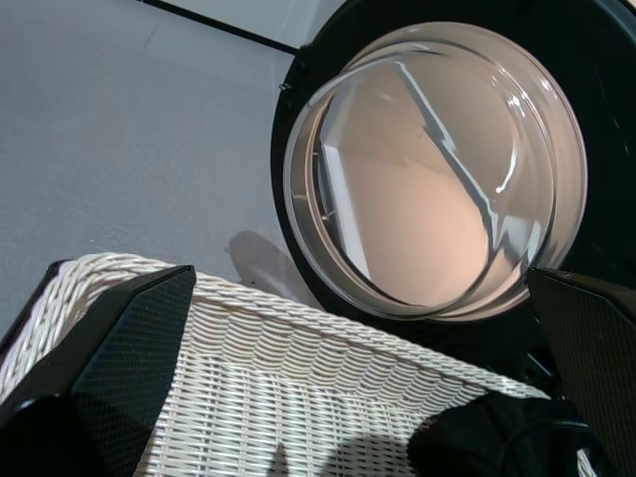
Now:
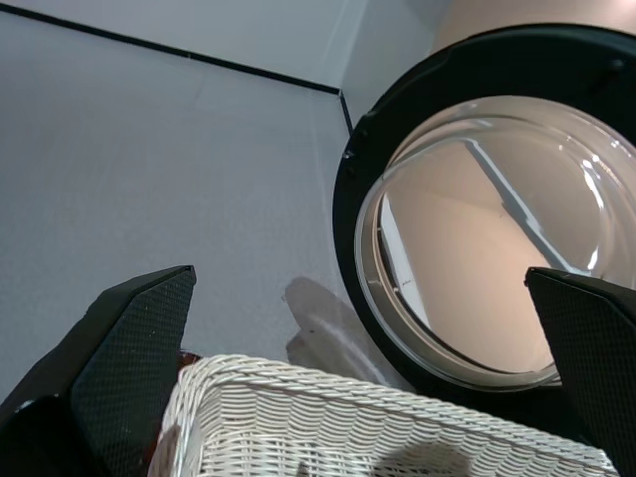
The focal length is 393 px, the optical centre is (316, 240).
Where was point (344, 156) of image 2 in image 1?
[282, 88]
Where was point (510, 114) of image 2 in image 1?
[438, 37]
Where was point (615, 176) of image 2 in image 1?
[530, 101]
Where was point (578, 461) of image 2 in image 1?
[480, 385]
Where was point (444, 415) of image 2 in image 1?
[351, 333]
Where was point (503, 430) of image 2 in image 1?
[410, 352]
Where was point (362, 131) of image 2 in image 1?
[300, 63]
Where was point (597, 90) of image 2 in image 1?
[519, 10]
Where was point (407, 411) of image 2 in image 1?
[313, 327]
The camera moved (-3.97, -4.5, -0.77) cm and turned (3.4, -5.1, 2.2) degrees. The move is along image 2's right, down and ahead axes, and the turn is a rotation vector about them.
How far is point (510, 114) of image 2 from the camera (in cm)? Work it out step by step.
Same point in image 1: (438, 37)
Lens distortion: small
Without the rotation = (438, 37) rotated by (-3.4, 5.1, -2.2) degrees = (466, 55)
Disparity in y = 55 - 114 = -59 px
Pixels from centre = 55 - 240 = -185 px
Depth = (focal length * move down - pixels from centre * move ahead) / disparity = (393 * (-4.5) - (-185) * (-0.77)) / (-59) = (-1768.5 - 142.45) / (-59) = -1910.95 / (-59) = 32.4 cm
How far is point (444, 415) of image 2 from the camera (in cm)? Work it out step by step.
Same point in image 1: (351, 333)
Lens distortion: small
Without the rotation = (351, 333) rotated by (-3.4, 5.1, -2.2) degrees = (392, 357)
Disparity in y = 357 - 415 = -58 px
Pixels from centre = 357 - 240 = 117 px
Depth = (focal length * move down - pixels from centre * move ahead) / disparity = (393 * (-4.5) - 117 * (-0.77)) / (-58) = (-1768.5 - (-90.09)) / (-58) = -1678.41 / (-58) = 28.9 cm
